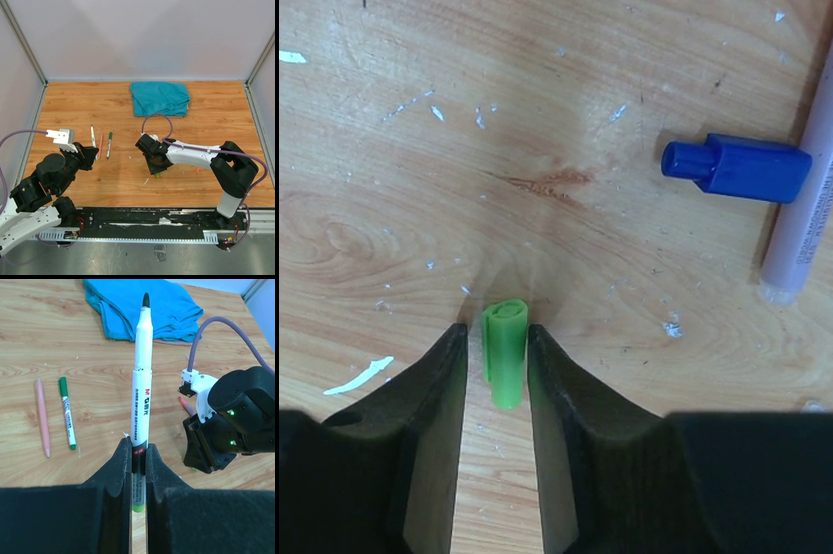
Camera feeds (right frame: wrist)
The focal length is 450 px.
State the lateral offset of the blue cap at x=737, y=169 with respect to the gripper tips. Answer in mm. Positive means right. 64
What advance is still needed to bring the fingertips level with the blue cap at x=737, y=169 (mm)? 8
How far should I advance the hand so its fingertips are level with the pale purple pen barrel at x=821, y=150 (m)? 0.012
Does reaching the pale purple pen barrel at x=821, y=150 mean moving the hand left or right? right
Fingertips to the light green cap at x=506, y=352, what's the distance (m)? 0.011
